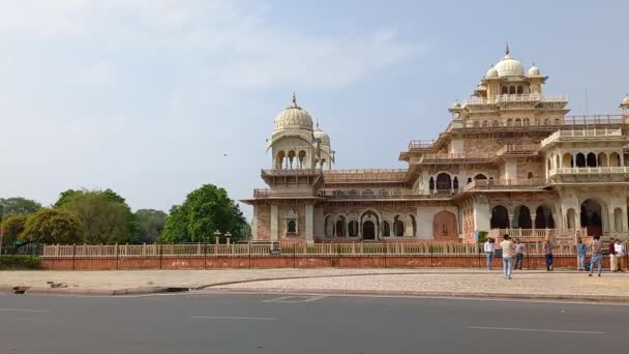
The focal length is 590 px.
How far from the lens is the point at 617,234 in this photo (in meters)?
40.2

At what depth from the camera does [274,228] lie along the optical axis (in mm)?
47875

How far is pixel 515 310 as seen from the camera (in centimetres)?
1234

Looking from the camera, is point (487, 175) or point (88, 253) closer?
point (88, 253)

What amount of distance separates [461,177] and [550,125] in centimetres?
825

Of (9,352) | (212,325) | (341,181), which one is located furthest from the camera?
(341,181)

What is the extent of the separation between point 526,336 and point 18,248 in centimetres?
5077

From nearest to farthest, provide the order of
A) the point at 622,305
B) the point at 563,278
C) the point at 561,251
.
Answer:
the point at 622,305, the point at 563,278, the point at 561,251

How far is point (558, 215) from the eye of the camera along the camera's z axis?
42656 millimetres

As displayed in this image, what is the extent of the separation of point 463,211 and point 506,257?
28.2m

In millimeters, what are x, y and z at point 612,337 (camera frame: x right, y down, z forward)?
(4435, 2390, 8695)

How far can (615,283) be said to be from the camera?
18.5 meters

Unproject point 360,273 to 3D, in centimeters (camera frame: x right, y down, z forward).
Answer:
(191, 401, 2428)

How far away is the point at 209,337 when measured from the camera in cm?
879

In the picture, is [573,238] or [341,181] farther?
[341,181]

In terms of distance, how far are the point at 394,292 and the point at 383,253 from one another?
13956mm

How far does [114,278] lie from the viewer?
2291cm

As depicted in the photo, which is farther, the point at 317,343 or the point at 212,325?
the point at 212,325

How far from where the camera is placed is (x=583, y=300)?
47.8 ft

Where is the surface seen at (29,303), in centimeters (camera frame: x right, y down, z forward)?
(-695, 309, 1427)

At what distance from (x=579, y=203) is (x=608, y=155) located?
4.06 m

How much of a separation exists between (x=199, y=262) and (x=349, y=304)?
62.3 ft

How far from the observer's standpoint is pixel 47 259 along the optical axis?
32031mm
